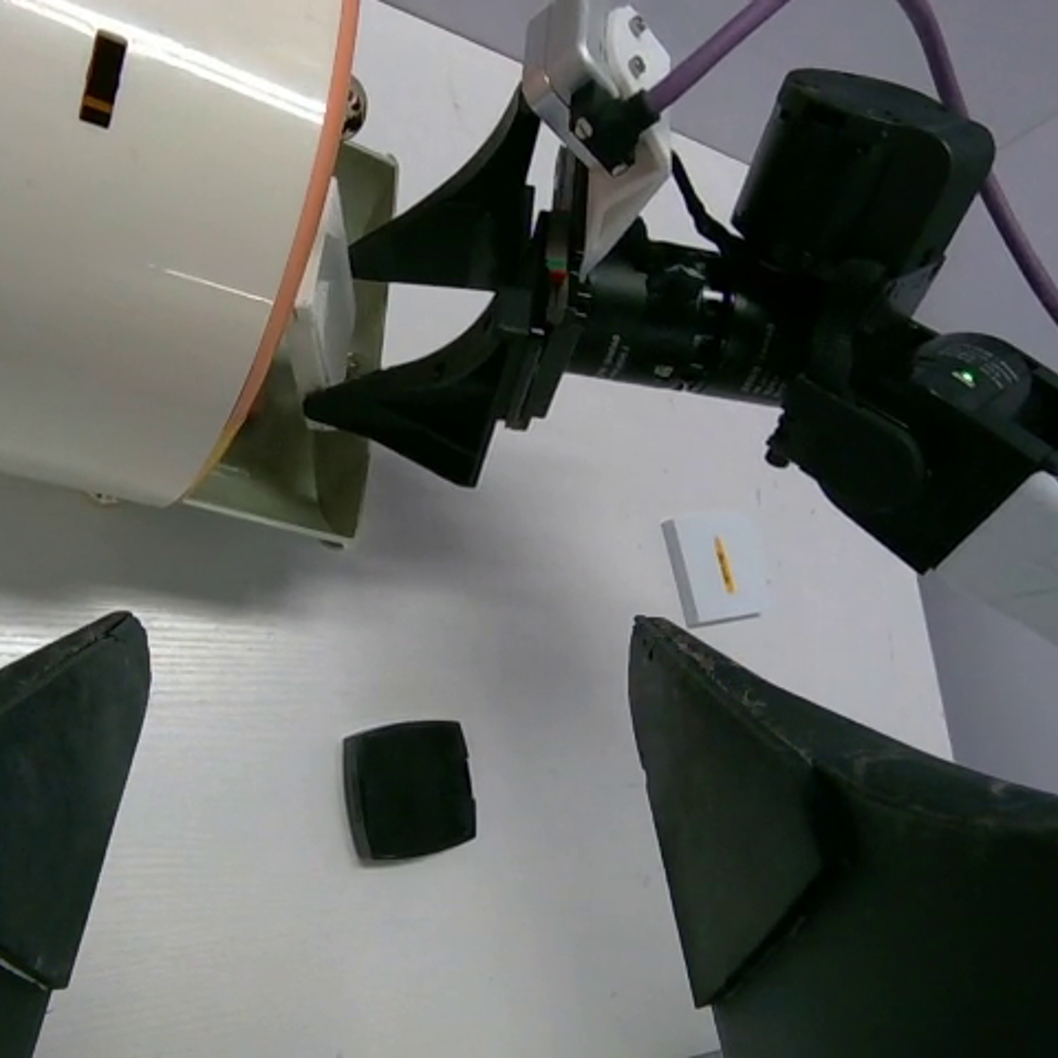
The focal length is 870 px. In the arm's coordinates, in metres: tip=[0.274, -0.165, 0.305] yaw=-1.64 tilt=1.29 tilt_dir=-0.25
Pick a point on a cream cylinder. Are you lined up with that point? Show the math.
Cream cylinder: at (14, 221)
Going straight down, the gripper lands at: (69, 768)
Gap right in the image: about -0.068 m
Gap up in the image: about 0.114 m
Image right, in the arm's axes = (cos(yaw), sin(yaw)) = (cos(-1.64), sin(-1.64)) = (-0.069, -0.998)
Image up, in the arm's axes = (-sin(yaw), cos(yaw)) = (0.998, -0.069)
Move = gap right * image right + gap up * image up = -0.068 * (-0.069, -0.998) + 0.114 * (0.998, -0.069) = (0.118, 0.060) m
Goal = tip + move = (0.274, -0.165) + (0.118, 0.060) = (0.392, -0.105) m
Length of the move = sqrt(0.118^2 + 0.060^2) = 0.132 m
Lined up (within 0.02 m)? 0.132 >= 0.02, so no
